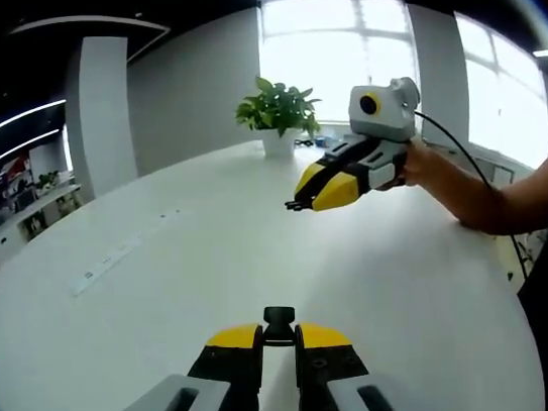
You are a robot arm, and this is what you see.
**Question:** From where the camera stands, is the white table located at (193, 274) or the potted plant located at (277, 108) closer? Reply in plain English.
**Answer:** The white table is the nearer one.

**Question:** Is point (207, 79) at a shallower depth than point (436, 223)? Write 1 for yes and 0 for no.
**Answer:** 0

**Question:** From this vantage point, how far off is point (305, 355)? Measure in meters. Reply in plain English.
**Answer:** Roughly 0.066m.

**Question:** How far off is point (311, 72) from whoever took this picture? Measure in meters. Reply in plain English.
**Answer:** The camera is 1.995m from point (311, 72).

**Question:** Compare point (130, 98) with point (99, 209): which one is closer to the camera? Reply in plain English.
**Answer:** That would be point (99, 209).

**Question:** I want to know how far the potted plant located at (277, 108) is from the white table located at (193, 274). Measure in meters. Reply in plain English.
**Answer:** Close to 0.719m.

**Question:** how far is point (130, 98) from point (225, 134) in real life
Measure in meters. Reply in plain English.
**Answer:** 1.978m or so.

